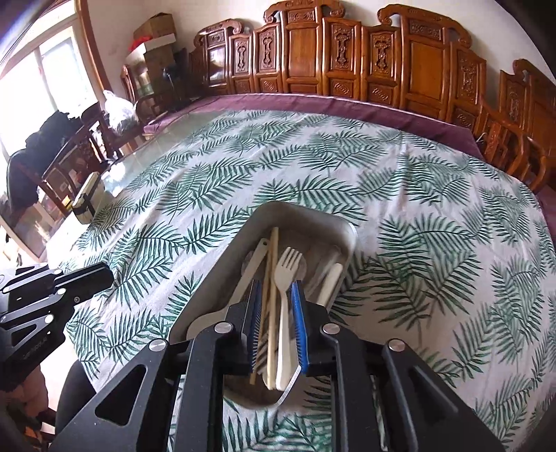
Could you estimate how far the surface at [300, 225] is from the camera? Use inches. 10.5
Is the surface at [246, 247] farther from the camera than the surface at [379, 373]? Answer yes or no. yes
Compute the depth of the surface at [157, 351] in camera coordinates. Use inches. 2.5
Tell me which of the surface at [288, 210] and the surface at [268, 342] is more distant from the lens. surface at [288, 210]
In three-dimensional space, how far apart are the surface at [288, 210] and the surface at [246, 247]? Use inches. 2.7
